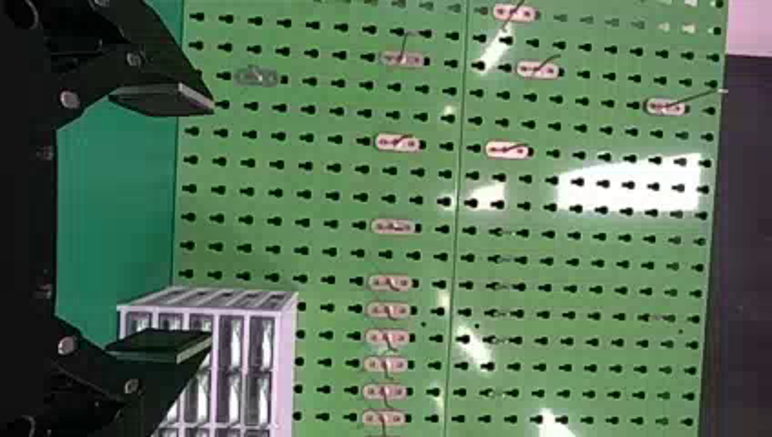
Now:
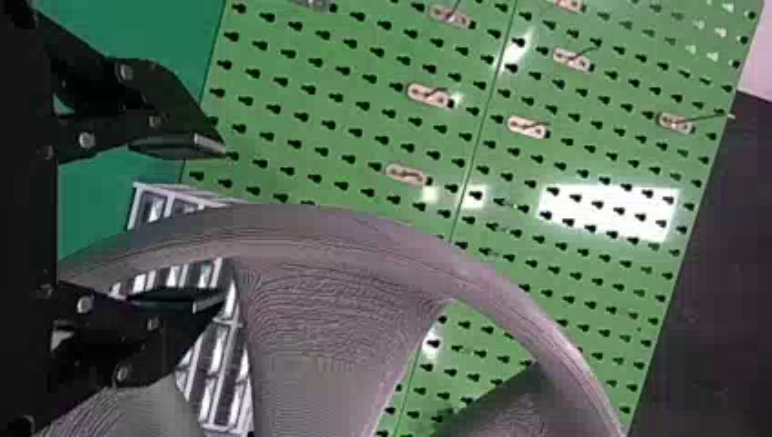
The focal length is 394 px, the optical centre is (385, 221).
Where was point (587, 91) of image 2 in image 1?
[562, 98]
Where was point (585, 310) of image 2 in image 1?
[615, 323]
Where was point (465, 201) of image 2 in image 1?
[459, 239]
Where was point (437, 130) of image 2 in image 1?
[415, 174]
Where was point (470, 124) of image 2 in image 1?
[448, 160]
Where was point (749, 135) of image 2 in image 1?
[752, 98]
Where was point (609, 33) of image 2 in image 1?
[570, 33]
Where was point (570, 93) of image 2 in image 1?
[545, 104]
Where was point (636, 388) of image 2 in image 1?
[693, 396]
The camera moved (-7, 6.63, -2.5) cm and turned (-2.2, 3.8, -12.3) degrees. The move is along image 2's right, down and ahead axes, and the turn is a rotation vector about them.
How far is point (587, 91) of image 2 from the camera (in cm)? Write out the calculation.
Same point in image 1: (562, 98)
Lens distortion: small
Without the rotation = (562, 98) rotated by (2.2, -3.8, 12.3) degrees = (556, 122)
Shift in x = 556 - 587 = -31 px
Pixels from centre = 556 - 385 = 171 px
Depth = (focal length · move right - pixels from centre · move ahead) / shift = (394 · (-7) - 171 · (-2.5)) / (-31) = (-2758 - (-427.5)) / (-31) = -2330.5 / (-31) = 75.2 cm
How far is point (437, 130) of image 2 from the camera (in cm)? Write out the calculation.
Same point in image 1: (415, 174)
Lens distortion: small
Without the rotation = (415, 174) rotated by (2.2, -3.8, 12.3) degrees = (400, 164)
Shift in x = 400 - 437 = -37 px
Pixels from centre = 400 - 385 = 15 px
Depth = (focal length · move right - pixels from centre · move ahead) / shift = (394 · (-7) - 15 · (-2.5)) / (-37) = (-2758 - (-37.5)) / (-37) = -2720.5 / (-37) = 73.5 cm
